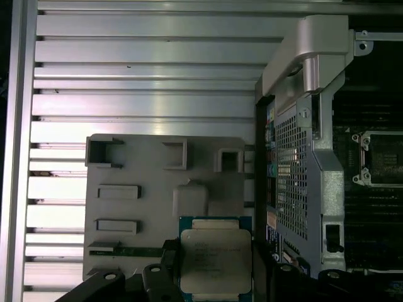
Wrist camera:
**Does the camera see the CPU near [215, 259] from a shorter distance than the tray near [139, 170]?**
Yep.

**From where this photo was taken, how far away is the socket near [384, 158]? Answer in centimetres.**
Roughly 33.0 cm.

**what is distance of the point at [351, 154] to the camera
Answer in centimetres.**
Its depth is about 33.2 cm.

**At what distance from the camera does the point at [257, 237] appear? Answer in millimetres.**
Around 329 mm.

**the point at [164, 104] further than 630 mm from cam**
Nope.

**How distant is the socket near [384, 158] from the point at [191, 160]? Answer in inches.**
Around 10.2 in.

